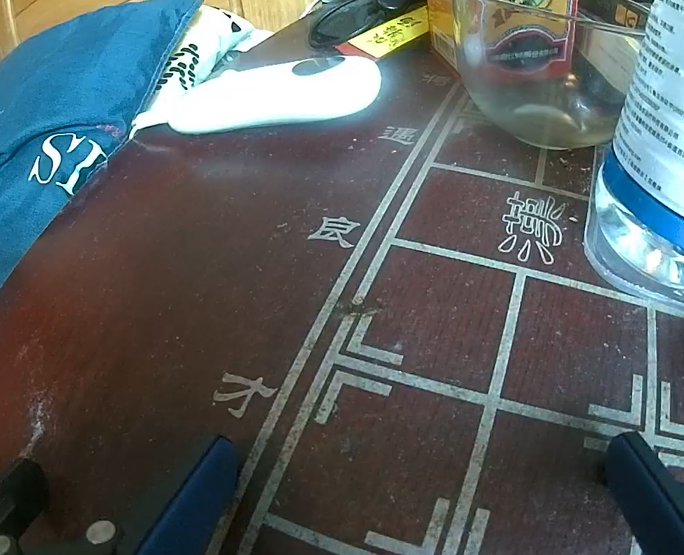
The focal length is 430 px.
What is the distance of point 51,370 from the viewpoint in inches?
6.07

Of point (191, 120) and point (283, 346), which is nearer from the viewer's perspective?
point (283, 346)

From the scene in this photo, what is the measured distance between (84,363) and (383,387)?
122 mm

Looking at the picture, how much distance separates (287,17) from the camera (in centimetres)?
43.9

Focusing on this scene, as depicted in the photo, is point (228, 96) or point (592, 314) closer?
point (592, 314)

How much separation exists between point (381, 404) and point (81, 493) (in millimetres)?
112

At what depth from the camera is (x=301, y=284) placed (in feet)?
0.539

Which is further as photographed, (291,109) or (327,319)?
(291,109)

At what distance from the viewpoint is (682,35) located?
8.3 centimetres

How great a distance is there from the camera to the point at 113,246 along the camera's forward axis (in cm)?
19.7

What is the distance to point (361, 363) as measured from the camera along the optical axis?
5.49 inches

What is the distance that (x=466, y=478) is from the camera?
110mm

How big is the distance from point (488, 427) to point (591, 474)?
3.6 centimetres

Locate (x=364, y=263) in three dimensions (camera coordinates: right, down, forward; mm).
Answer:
(9, -6, 167)

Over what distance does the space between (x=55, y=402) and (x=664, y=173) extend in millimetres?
240

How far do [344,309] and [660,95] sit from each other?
0.131 meters

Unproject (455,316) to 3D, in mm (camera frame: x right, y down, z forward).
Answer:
(39, 13, 146)

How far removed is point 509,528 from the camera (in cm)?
9.8

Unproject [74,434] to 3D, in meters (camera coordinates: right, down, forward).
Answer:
(-0.104, 0.053, 0.134)

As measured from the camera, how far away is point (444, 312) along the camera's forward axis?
148mm

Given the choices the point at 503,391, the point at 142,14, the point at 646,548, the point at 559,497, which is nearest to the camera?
the point at 646,548

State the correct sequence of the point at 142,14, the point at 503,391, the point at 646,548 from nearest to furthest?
1. the point at 646,548
2. the point at 503,391
3. the point at 142,14

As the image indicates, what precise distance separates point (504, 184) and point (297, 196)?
0.096 m
